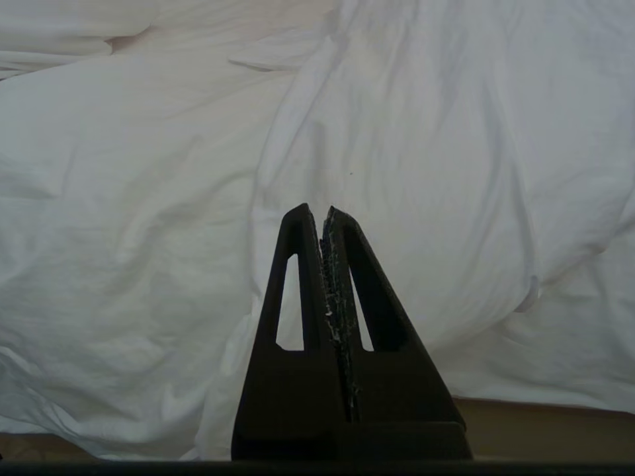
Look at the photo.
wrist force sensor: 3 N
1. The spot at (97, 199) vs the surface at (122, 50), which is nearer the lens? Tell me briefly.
The spot at (97, 199) is closest.
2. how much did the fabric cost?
can't tell from the photo
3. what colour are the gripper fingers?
black
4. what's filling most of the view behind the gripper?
Rumpled white fabric covers most of the view.
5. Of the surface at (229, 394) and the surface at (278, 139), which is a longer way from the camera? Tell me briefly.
My answer is the surface at (278, 139).
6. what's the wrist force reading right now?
The wrist force sensor reads 3 N.
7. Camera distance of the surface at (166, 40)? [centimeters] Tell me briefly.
I'd say 66 cm.
